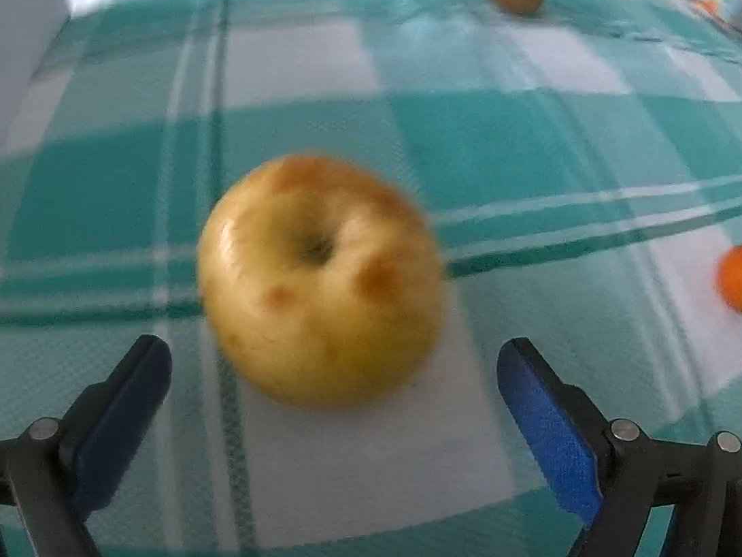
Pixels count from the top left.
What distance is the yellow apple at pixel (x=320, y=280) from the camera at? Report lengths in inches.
3.5 inches

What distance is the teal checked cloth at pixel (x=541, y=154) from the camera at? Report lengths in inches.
6.8 inches

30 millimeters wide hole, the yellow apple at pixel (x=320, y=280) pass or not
nope

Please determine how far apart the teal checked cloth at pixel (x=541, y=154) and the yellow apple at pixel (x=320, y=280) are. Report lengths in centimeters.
13.5 centimeters

